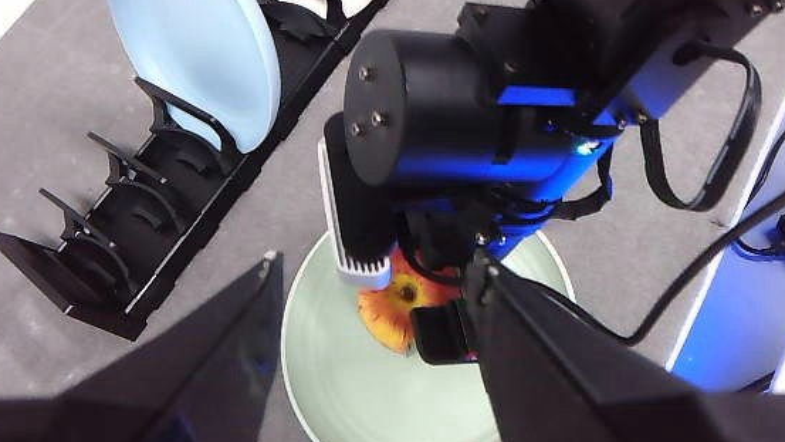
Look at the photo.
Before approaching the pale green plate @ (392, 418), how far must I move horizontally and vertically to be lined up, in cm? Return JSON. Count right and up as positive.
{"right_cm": 1.0, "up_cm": -24.9}
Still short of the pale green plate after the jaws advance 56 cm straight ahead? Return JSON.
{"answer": false}
